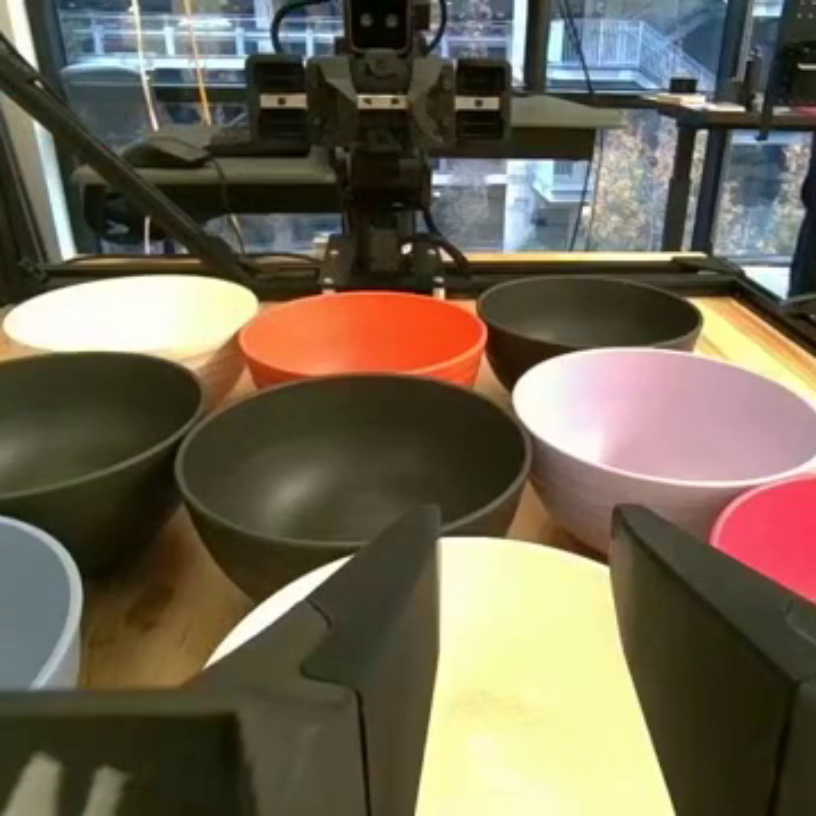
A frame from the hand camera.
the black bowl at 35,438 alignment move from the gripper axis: left 247 millimetres, down 99 millimetres
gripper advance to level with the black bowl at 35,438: 271 millimetres
